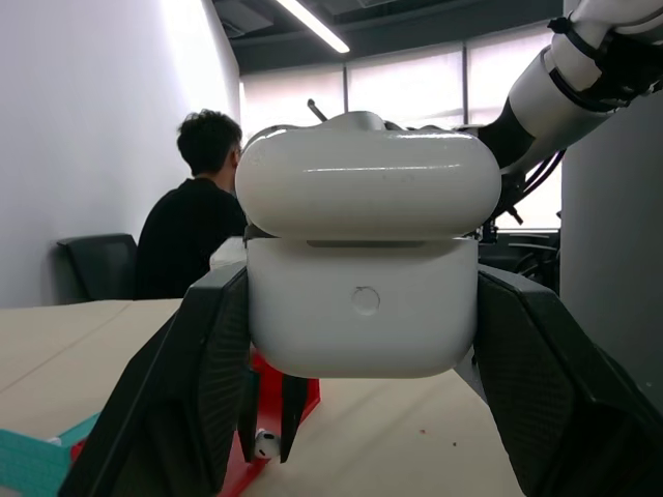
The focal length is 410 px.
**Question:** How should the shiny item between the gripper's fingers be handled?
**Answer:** Gently, without squeezing hard

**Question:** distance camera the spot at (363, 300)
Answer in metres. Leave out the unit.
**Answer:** 0.085

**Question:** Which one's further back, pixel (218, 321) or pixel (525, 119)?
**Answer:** pixel (525, 119)

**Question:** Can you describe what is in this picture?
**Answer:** A black gripper holds a glossy white case with a lid above a pale table, with a robot arm and a person in a dark shirt in the background.

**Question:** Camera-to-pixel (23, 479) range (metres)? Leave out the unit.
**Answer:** 0.237

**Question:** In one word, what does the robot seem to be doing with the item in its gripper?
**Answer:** Holding

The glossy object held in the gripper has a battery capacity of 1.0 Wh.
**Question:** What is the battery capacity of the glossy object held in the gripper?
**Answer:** 1.0 Wh

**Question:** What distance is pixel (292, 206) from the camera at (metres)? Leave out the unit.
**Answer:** 0.078

